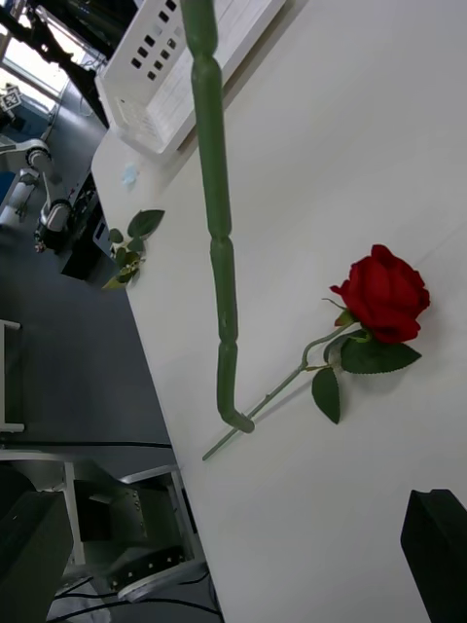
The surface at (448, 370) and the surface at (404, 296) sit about 78 millimeters from each other.
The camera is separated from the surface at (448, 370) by 324 millimeters.
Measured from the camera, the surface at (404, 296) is 310 millimeters away.
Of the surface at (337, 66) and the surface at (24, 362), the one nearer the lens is the surface at (337, 66).
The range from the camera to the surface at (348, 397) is 379 millimeters.
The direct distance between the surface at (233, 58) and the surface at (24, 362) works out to 3117 millimeters.
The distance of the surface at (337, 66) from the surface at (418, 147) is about 193 millimeters.
